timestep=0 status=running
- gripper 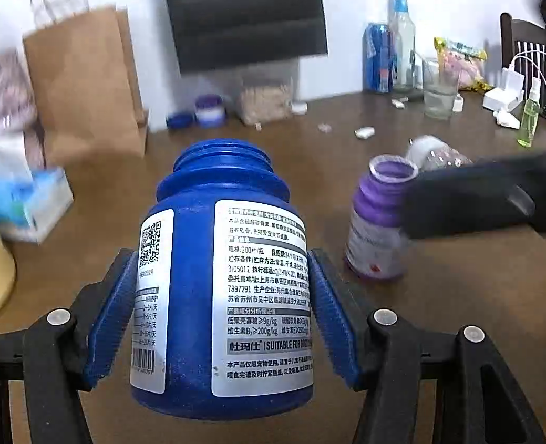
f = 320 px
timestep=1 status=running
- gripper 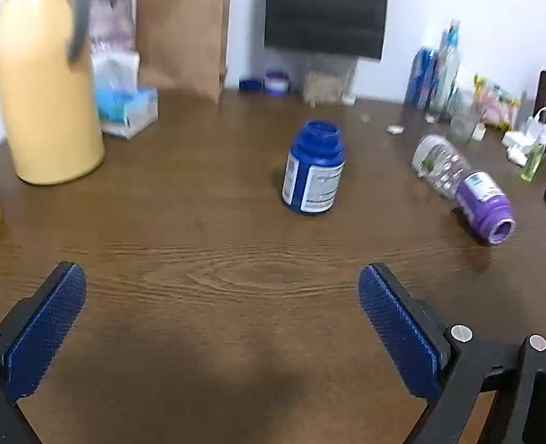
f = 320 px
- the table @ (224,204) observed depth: 37 cm
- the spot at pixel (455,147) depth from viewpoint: 61 cm
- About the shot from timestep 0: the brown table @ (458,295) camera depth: 26 cm
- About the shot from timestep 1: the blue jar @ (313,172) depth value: 34 cm
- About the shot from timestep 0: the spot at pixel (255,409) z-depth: 8 cm
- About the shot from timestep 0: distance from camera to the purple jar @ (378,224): 24 cm
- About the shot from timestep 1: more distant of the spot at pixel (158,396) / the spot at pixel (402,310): the spot at pixel (158,396)
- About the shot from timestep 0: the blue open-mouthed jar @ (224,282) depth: 9 cm
